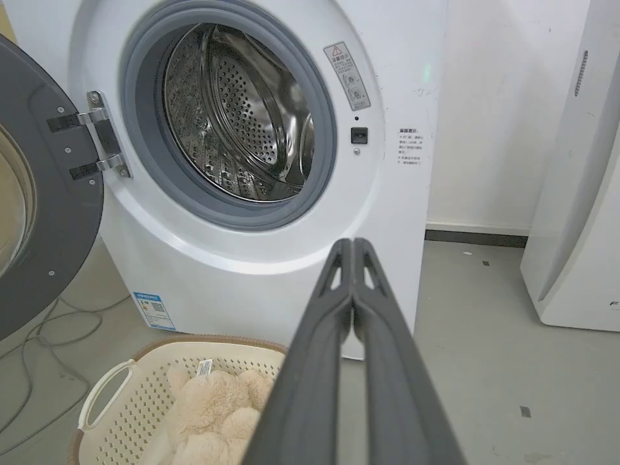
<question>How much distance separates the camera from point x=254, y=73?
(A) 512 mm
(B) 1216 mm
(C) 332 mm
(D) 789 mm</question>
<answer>D</answer>
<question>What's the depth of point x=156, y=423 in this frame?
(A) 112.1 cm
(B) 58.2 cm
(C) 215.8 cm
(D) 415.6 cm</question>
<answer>B</answer>
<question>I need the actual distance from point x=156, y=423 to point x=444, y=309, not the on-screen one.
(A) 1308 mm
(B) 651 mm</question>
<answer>B</answer>
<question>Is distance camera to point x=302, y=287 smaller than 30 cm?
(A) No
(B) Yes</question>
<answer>A</answer>
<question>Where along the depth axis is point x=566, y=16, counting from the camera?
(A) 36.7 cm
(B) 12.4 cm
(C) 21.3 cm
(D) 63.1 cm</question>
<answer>D</answer>
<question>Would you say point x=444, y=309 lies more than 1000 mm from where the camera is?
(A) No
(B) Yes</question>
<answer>A</answer>
